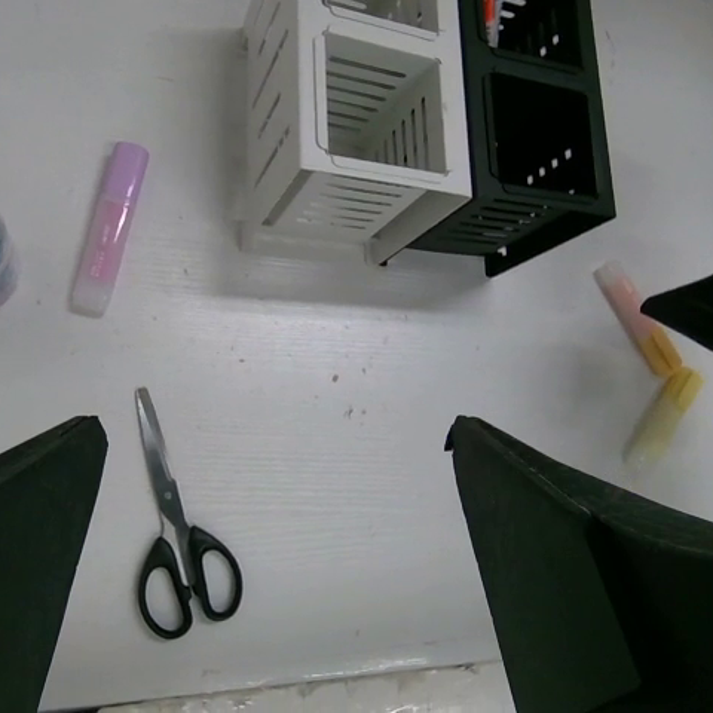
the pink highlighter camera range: 15.3 in
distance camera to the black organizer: 14.4 in
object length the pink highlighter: 4.8 in
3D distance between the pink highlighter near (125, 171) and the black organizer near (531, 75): 10.6 in
